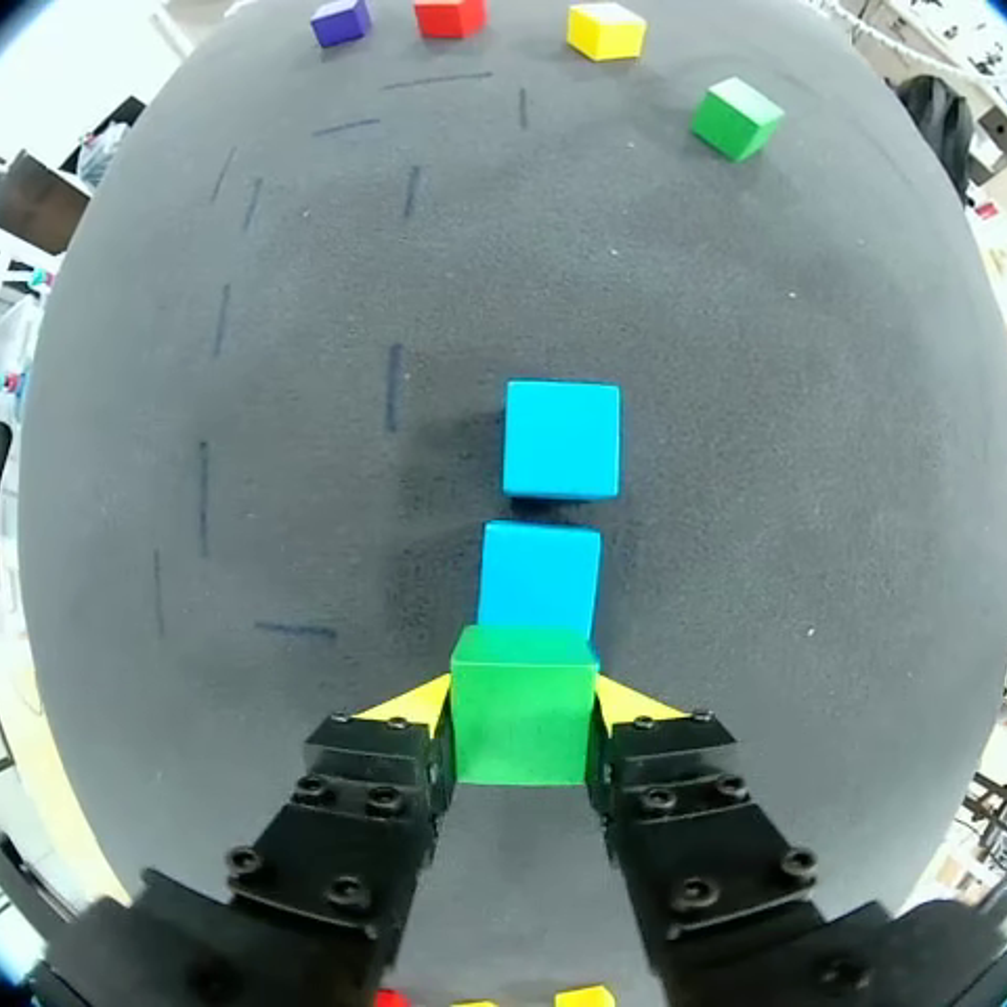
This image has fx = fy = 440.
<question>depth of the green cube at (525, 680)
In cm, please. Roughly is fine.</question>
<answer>9 centimetres</answer>
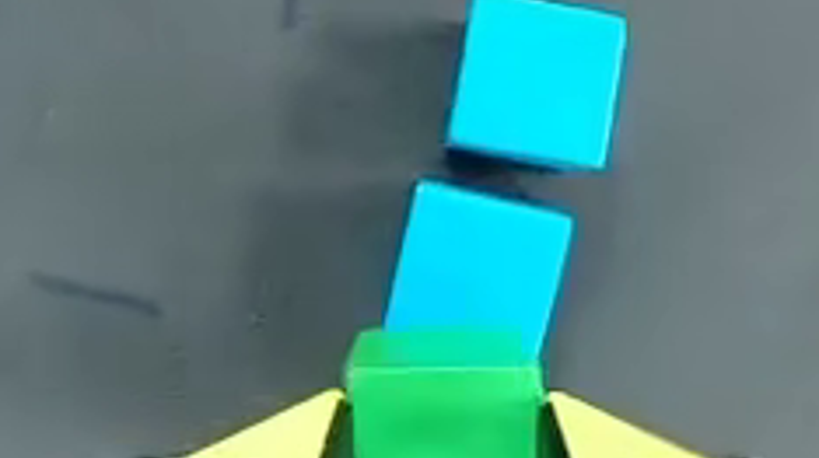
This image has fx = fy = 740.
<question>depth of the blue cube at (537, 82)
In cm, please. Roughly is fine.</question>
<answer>14 centimetres</answer>
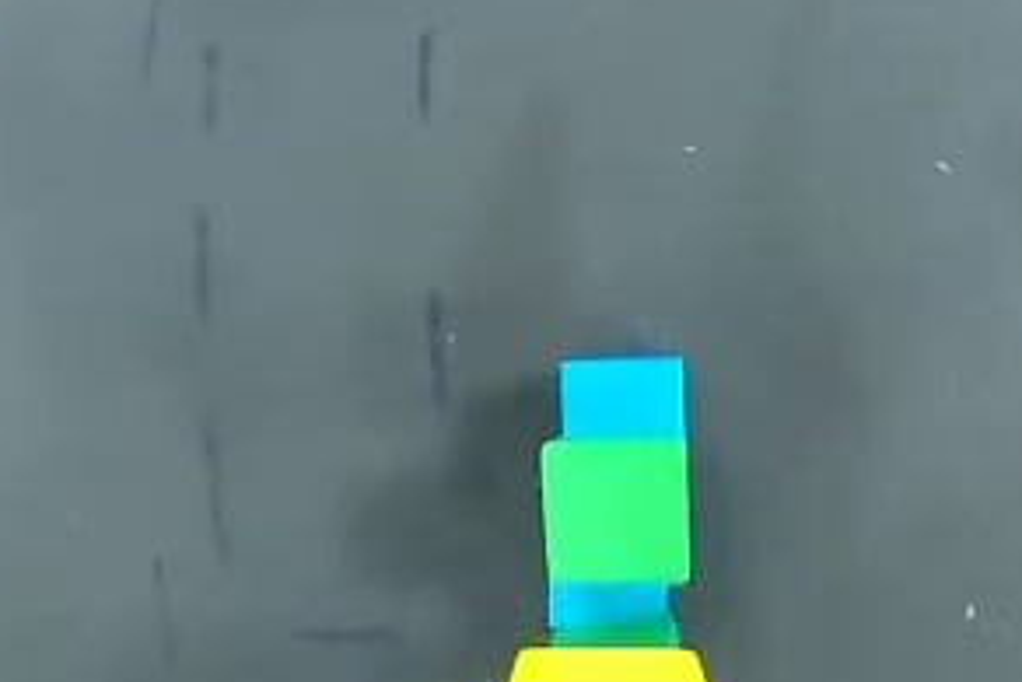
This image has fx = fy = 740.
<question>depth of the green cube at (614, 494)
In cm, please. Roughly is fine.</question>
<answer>15 centimetres</answer>
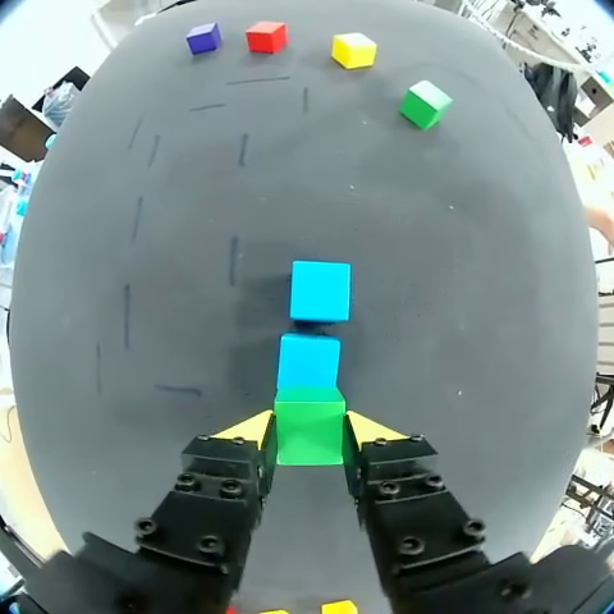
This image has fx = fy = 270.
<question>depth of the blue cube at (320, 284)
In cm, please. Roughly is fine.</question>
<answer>14 centimetres</answer>
